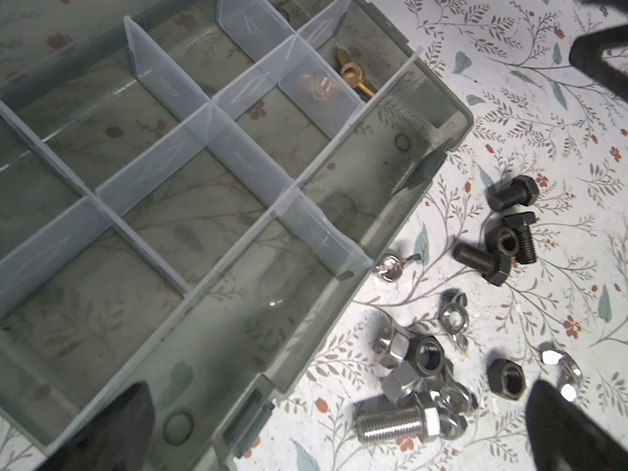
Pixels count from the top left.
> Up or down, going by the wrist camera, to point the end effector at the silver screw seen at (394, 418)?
down
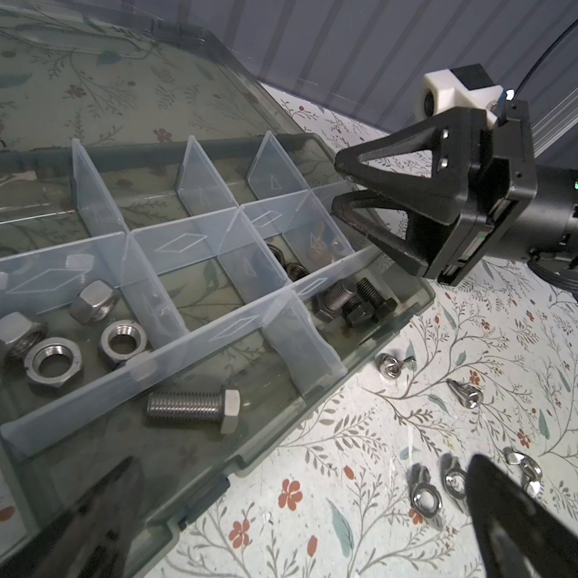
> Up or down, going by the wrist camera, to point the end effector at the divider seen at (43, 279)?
up
